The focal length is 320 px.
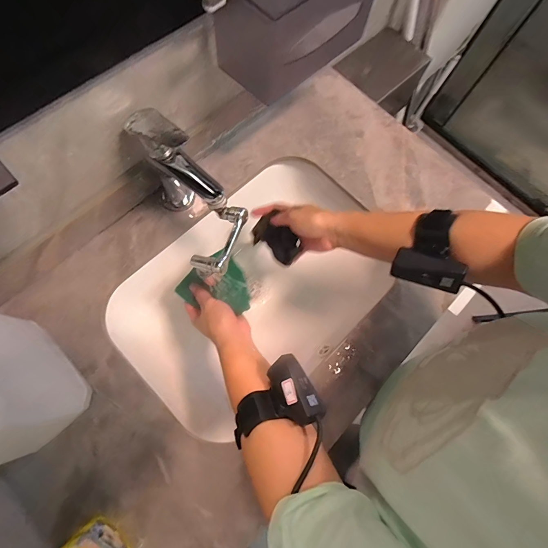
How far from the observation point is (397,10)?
0.664 m

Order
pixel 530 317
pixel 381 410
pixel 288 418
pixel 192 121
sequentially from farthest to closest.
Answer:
pixel 192 121 → pixel 381 410 → pixel 288 418 → pixel 530 317

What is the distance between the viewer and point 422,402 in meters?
0.298

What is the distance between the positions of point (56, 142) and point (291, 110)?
388mm

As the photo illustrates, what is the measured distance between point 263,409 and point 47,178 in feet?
1.198

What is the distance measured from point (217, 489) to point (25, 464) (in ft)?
0.772

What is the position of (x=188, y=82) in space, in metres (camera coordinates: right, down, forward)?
(-0.117, -0.261, 0.433)

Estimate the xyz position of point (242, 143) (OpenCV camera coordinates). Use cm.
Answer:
(-5.5, -22.7, 55.4)

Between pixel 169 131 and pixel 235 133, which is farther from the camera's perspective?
pixel 235 133

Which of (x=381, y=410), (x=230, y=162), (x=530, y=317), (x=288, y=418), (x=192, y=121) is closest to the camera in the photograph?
(x=530, y=317)

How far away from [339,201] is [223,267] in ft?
0.898

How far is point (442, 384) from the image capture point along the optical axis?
0.289m

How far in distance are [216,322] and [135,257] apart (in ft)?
0.548

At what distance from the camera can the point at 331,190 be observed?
0.561 m

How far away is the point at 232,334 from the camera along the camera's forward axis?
1.351 feet

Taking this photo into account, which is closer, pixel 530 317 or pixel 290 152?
pixel 530 317

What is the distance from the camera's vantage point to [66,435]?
401 millimetres

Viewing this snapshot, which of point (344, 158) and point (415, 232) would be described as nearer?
point (415, 232)

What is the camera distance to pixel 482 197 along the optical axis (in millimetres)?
531

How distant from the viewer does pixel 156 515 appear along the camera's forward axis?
15.37 inches

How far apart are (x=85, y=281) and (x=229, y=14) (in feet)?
1.279

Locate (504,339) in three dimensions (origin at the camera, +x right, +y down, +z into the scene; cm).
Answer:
(19.7, 5.6, 27.1)

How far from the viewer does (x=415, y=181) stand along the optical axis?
0.560 m
